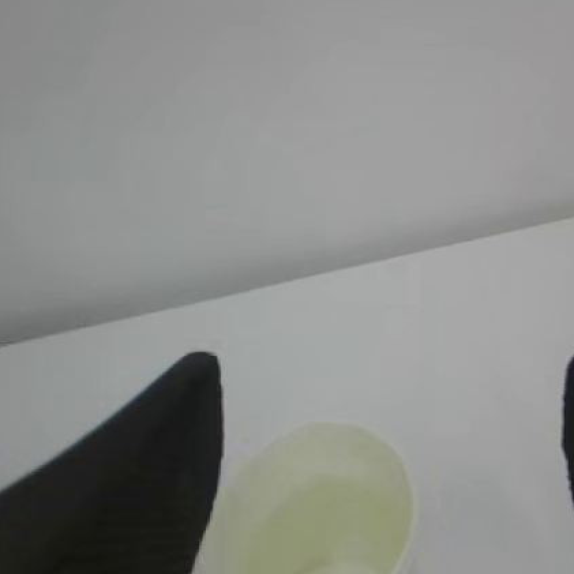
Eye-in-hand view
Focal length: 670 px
remaining gripper advance to the paper cup @ x=319, y=499 (m):
0.09
the paper cup @ x=319, y=499 horizontal side vs hand:
left
